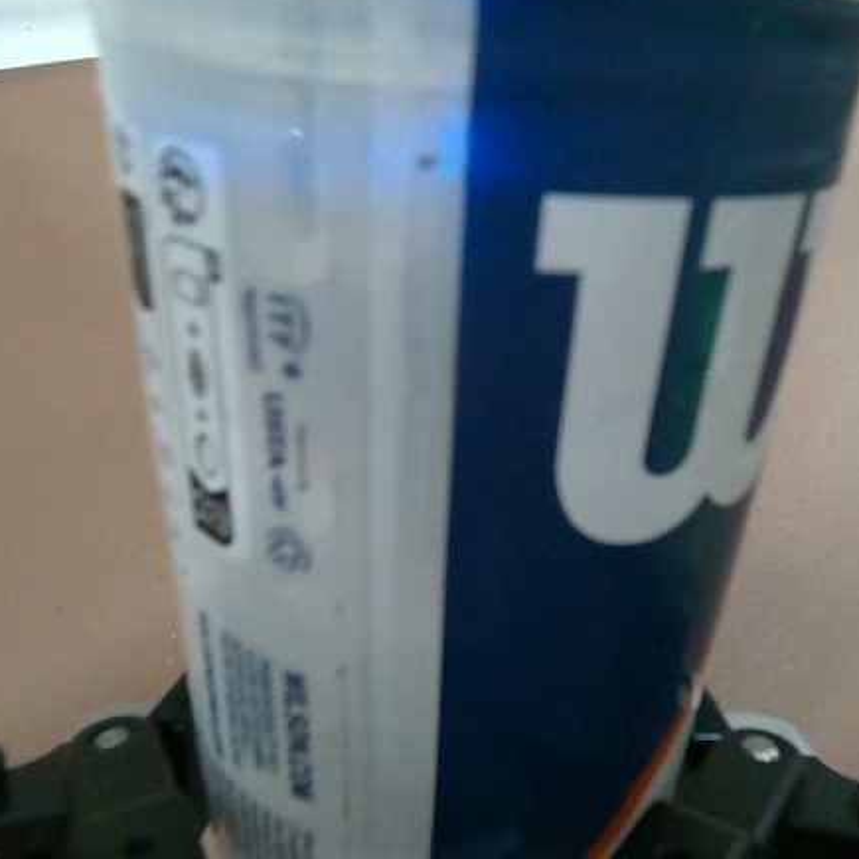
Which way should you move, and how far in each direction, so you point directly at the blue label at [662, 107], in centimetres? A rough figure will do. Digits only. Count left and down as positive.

[-2, -9]

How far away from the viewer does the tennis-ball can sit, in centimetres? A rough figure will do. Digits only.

6

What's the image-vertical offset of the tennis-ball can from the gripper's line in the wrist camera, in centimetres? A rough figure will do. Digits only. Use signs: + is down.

-9

